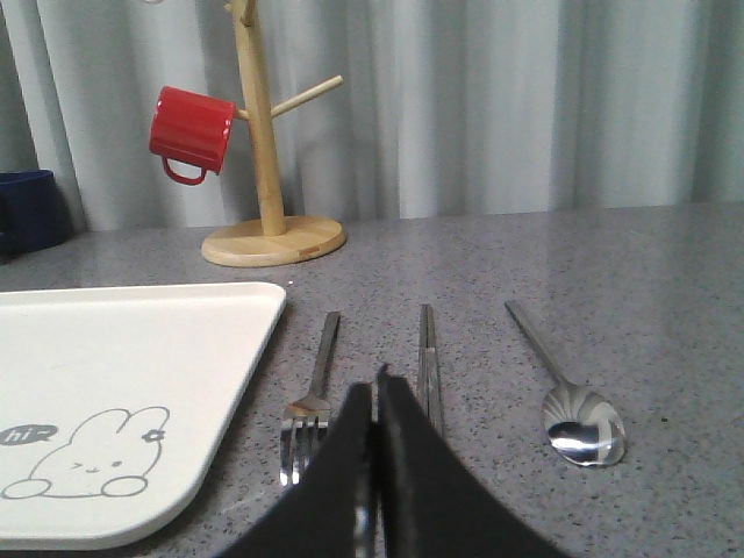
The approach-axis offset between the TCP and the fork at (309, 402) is 14.9 cm.
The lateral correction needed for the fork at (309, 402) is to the left.
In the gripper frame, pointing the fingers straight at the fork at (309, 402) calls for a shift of 3.4 cm to the left and 9.6 cm down.
